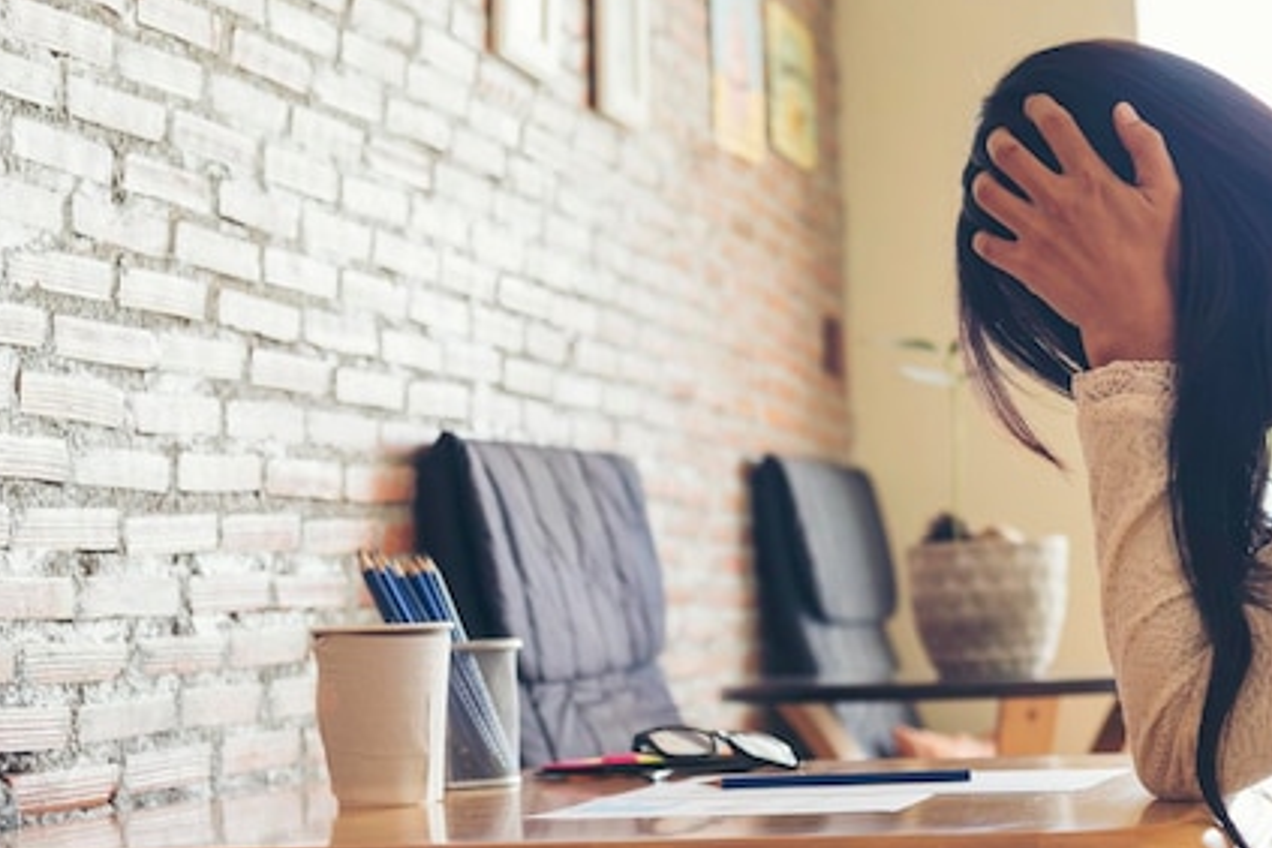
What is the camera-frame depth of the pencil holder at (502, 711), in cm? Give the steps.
Opposite edges: (485, 639), (484, 788)
Physical size across the line of sight ~ 11.8 cm
Size in the image = sqrt((485 - 484)**2 + (788 - 639)**2) = 149 px
Focal length ~ 2210 px
Depth = focal length * physical size / size in the image = 2210 * 11.8 / 149 = 175.0 cm
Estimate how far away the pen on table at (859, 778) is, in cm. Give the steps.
Opposite edges: (716, 783), (972, 776)
Physical size across the line of sight ~ 19.2 cm
Size in the image = sqrt((972 - 716)**2 + (783 - 776)**2) = 256 px
Depth = focal length * physical size / size in the image = 2210 * 19.2 / 256 = 165.8 cm
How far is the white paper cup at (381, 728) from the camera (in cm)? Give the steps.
Opposite edges: (381, 623), (381, 808)
Physical size across the line of sight ~ 13.3 cm
Size in the image = 808 - 623 = 185 px
Depth = focal length * physical size / size in the image = 2210 * 13.3 / 185 = 158.9 cm
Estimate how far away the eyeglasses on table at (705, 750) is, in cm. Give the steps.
Opposite edges: (631, 745), (795, 751)
Physical size across the line of sight ~ 13.9 cm
Size in the image = sqrt((795 - 631)**2 + (751 - 745)**2) = 164 px
Depth = focal length * physical size / size in the image = 2210 * 13.9 / 164 = 187.3 cm
